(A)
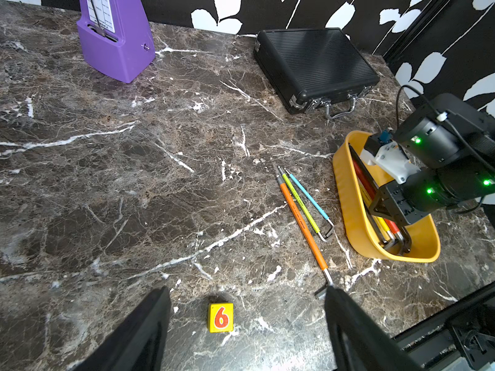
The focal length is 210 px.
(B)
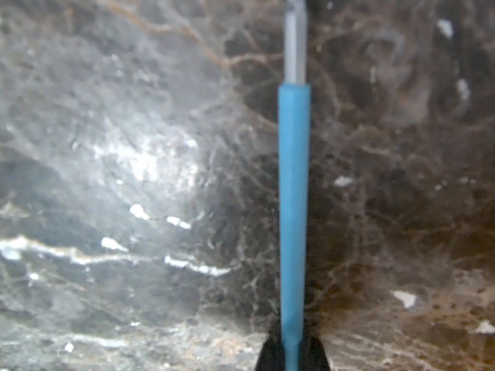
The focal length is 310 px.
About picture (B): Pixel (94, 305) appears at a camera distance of 0.098 m.
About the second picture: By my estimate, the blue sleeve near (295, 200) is 0.067 m from the camera.
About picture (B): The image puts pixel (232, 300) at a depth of 0.090 m.
